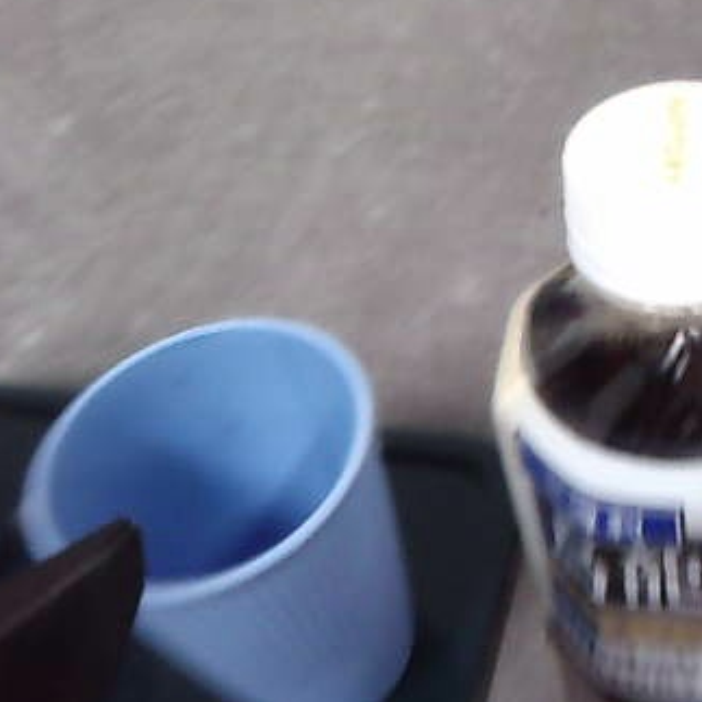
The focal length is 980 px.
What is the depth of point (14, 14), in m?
0.641
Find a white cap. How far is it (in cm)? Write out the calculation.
Location: (674, 168)
Edge pixels: (678, 81), (678, 305)
Size in the image = 305 - 81 = 224 px
True size ≈ 3.2 cm
Distance from the camera = focal length · true size / size in the image = 980 · 3.2 / 224 = 14.0 cm
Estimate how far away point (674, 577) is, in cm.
15.5
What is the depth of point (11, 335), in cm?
42.8
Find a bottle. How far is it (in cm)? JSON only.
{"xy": [685, 381], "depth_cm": 14.0}
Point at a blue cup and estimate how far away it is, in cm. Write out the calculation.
Location: (227, 440)
Edge pixels: (99, 380), (412, 625)
Size in the image = √((412 - 99)² + (625 - 380)²) = 397 px
True size ≈ 11.3 cm
Distance from the camera = focal length · true size / size in the image = 980 · 11.3 / 397 = 27.9 cm
